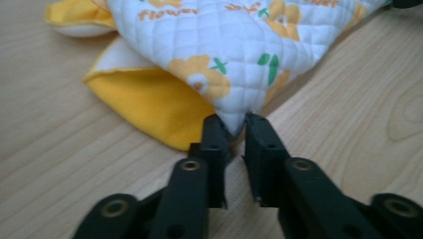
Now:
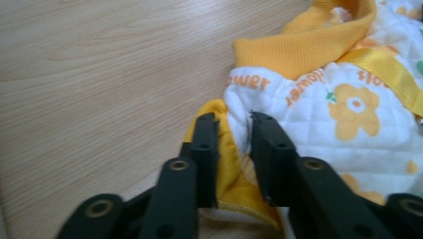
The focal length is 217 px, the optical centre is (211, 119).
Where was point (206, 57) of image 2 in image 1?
hidden
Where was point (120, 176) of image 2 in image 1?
[51, 119]
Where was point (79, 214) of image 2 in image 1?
on the gripper
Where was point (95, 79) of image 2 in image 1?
[34, 48]
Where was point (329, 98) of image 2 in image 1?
moved
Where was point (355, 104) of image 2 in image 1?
moved
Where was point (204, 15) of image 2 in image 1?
out of view
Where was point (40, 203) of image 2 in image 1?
out of view
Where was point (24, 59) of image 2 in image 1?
out of view
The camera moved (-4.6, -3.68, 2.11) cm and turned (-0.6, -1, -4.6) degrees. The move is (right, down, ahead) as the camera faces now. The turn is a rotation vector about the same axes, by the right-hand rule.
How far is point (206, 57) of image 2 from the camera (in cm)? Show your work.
Same point in image 1: hidden, so can't triangulate
Estimated depth ≈ 14.2 cm
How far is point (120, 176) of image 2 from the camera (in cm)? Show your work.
Same point in image 1: (51, 119)
Lens distortion: small
Corrected for the turn = (51, 119) rotated by (0.6, 1, 4.6) degrees = (57, 104)
Shift in y = 104 − 176 = -72 px
Pixels from centre = 104 − 119 = -15 px
Depth = (focal length × move down − pixels from centre × move ahead) ÷ shift = (217 × (-3.68) − (-15) × 2.11) ÷ (-72) = (-798.56 − (-31.65)) ÷ (-72) = -766.91 ÷ (-72) = 10.7 cm
